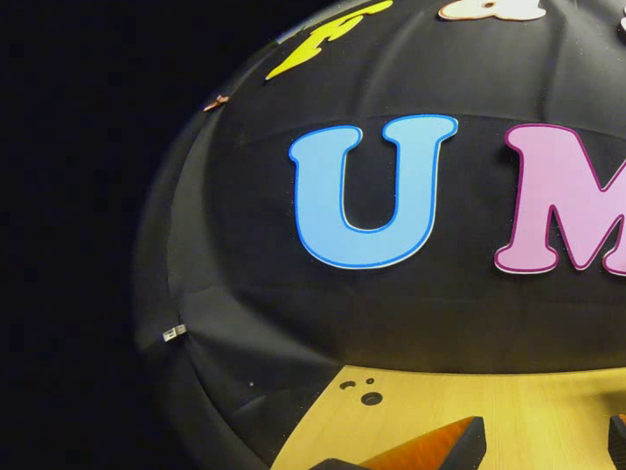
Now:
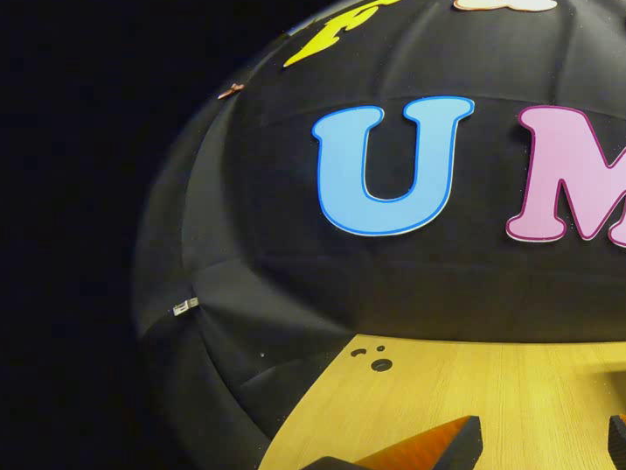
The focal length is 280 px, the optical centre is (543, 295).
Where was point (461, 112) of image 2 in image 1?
[443, 132]
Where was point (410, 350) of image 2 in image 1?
[400, 383]
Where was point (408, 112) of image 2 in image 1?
[388, 133]
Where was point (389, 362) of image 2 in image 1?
[379, 396]
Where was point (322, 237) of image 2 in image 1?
[303, 268]
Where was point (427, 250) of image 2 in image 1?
[413, 282]
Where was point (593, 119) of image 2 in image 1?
[584, 138]
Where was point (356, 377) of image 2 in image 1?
[347, 410]
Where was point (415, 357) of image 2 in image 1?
[406, 390]
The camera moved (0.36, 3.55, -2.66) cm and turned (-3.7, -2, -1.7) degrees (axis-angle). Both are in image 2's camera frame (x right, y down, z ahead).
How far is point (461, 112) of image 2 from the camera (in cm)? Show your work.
In image 1: (443, 132)
Lens distortion: too large to triangulate
Estimated depth ≈ 37.3 cm
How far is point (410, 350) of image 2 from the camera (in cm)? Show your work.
In image 1: (400, 383)
Lens distortion: too large to triangulate
Estimated depth ≈ 64.9 cm
